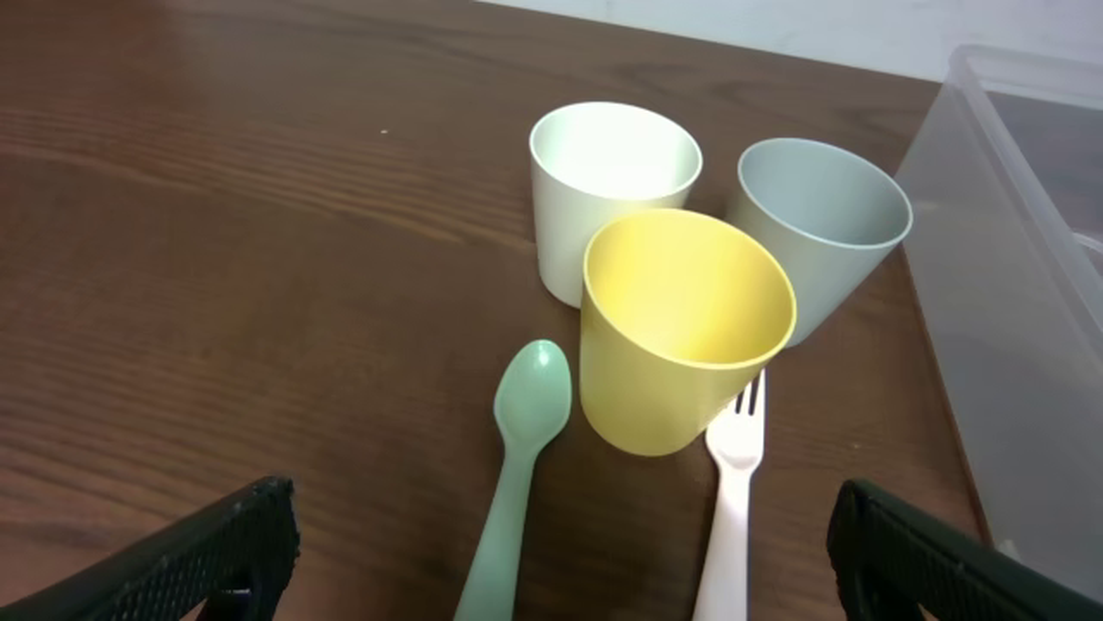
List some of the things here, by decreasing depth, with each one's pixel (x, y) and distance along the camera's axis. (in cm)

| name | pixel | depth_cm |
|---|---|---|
| white cup | [595, 163] | 28.9 |
| white cup | [829, 216] | 27.9 |
| clear plastic bin | [1002, 176] | 25.2 |
| yellow cup | [681, 311] | 24.9 |
| white fork | [735, 440] | 24.8 |
| green spoon | [533, 395] | 24.8 |

